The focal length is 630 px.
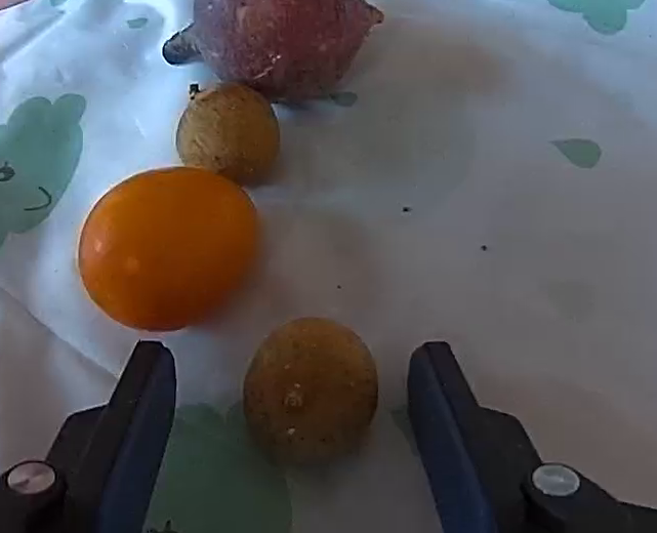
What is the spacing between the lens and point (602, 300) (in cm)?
13.9

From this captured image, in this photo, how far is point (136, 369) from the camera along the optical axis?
0.342 feet

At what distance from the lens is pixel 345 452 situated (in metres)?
0.118

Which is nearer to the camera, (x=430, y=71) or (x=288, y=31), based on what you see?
(x=288, y=31)

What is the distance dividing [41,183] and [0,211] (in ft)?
0.048

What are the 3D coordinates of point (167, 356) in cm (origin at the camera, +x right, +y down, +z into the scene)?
(-2.9, 1.7, 11.2)

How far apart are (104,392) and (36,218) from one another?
0.057m

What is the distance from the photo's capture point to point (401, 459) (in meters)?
0.121

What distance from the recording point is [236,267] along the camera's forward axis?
0.133m

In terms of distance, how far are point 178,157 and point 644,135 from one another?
135 mm

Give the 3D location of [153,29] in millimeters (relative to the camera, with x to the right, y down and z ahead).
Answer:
(-60, -80, 198)

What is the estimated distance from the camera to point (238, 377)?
0.436 ft

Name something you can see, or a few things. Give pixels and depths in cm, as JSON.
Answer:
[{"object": "orange fruit", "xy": [168, 245], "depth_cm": 12.3}]

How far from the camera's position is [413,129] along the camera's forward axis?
17.3 centimetres

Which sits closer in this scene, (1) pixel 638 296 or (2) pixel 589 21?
(1) pixel 638 296

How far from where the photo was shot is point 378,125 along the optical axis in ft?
0.570

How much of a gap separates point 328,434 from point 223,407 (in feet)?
0.089

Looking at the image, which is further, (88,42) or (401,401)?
(88,42)
